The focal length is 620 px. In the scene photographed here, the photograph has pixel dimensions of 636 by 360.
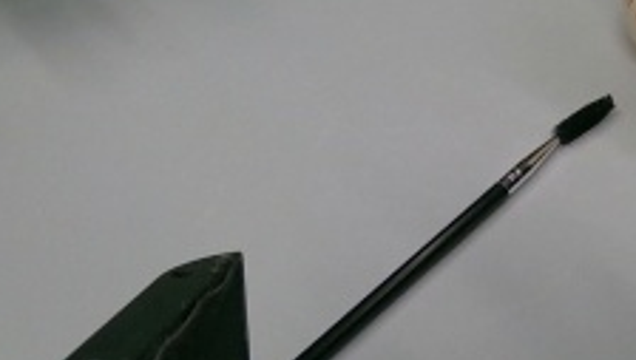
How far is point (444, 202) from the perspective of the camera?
7.59 inches

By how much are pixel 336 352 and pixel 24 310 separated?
0.10 meters

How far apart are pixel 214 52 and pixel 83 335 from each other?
0.458 feet

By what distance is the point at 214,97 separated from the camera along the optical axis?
0.851ft

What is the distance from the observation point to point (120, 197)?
0.23m

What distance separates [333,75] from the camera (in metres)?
0.25

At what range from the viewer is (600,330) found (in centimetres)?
14.9

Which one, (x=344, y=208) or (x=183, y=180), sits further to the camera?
(x=183, y=180)

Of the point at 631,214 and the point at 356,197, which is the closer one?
the point at 631,214

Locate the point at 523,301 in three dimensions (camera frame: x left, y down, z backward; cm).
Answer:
(-5.6, 3.3, -16.1)

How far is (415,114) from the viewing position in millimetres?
226

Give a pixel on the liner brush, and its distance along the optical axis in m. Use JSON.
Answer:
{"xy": [415, 265], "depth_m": 0.177}

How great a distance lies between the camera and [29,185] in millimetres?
245

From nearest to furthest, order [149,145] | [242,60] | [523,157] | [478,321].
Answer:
1. [478,321]
2. [523,157]
3. [149,145]
4. [242,60]

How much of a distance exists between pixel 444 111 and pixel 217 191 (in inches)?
3.34

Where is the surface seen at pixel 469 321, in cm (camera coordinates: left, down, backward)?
(-4.1, 3.8, -16.1)

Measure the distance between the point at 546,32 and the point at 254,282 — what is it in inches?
6.05

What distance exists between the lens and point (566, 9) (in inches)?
9.94
